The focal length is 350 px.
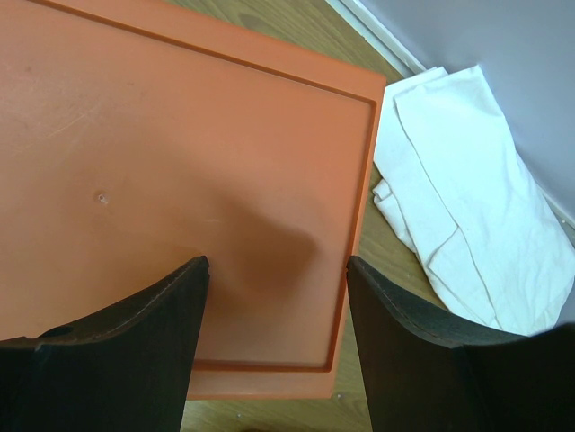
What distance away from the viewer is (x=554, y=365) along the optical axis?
3.9cm

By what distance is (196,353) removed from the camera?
0.155 metres

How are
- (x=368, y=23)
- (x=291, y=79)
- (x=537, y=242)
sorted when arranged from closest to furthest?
(x=291, y=79) → (x=368, y=23) → (x=537, y=242)

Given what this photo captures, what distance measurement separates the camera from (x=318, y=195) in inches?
6.51

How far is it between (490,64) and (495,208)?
142 millimetres

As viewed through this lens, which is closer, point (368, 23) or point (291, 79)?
point (291, 79)

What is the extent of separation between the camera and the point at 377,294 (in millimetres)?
101

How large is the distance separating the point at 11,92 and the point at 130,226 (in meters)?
0.063

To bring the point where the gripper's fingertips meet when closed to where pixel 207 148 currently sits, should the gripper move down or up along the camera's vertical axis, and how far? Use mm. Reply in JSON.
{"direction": "up", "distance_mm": 49}

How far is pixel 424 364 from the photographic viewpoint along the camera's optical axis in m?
0.067

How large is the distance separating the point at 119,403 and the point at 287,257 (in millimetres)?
99

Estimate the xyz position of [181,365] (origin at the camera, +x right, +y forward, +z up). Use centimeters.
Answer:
(-3.5, 11.5, -4.8)

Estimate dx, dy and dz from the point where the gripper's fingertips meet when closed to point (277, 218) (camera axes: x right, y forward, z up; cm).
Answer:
(0.0, 1.2, 1.9)

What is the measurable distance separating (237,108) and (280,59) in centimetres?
2.9

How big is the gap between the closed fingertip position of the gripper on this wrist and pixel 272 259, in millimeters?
13

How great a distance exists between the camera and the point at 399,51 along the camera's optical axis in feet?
1.144

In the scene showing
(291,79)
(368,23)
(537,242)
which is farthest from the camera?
(537,242)

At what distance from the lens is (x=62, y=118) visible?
13.3 cm

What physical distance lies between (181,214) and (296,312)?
7.0 centimetres

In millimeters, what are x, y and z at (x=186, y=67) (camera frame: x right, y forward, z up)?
(-42, 144, 62)

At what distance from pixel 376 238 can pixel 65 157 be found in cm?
27.8

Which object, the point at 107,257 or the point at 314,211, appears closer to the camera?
the point at 107,257

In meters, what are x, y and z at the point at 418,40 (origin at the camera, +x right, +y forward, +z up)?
(0.124, 0.338, 0.171)

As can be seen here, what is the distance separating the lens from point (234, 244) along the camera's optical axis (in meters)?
0.156

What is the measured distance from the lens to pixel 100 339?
0.221ft

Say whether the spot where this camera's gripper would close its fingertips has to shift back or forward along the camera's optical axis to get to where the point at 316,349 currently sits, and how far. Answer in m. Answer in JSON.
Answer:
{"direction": "forward", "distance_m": 0.023}
